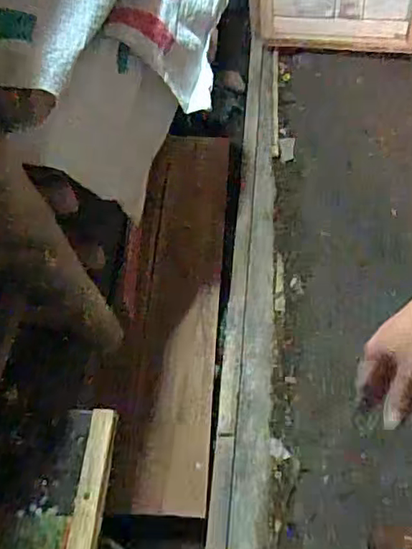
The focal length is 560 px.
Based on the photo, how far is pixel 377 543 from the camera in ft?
4.183

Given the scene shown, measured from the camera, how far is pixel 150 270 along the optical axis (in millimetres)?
1343

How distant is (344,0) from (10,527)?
1.717 m

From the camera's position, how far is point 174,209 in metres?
1.452

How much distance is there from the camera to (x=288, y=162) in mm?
1737

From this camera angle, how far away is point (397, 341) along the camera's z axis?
54.7 centimetres

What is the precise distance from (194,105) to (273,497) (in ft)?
2.820

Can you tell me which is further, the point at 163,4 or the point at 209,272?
the point at 209,272

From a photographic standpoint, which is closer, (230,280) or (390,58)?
(230,280)

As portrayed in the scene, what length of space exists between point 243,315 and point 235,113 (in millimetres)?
640

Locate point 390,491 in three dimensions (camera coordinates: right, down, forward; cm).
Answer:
(40.2, 45.9, 131.5)

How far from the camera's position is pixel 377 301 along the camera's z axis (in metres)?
1.568

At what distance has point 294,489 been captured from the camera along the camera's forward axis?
1.323 metres

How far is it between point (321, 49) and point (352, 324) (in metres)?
0.983

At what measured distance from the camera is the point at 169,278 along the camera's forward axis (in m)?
1.363

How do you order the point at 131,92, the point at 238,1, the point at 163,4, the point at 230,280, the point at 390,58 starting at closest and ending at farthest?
the point at 163,4, the point at 131,92, the point at 230,280, the point at 238,1, the point at 390,58

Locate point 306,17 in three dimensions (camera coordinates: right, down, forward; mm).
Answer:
(341, -865, 1765)

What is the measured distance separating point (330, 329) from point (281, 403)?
234 millimetres

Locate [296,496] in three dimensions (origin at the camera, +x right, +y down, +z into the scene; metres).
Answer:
(0.197, 0.465, 1.317)

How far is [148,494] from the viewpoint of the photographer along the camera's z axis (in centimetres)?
122.8

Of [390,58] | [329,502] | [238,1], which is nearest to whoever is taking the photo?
[329,502]

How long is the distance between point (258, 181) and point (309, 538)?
0.904 meters

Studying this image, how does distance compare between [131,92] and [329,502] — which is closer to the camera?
[131,92]
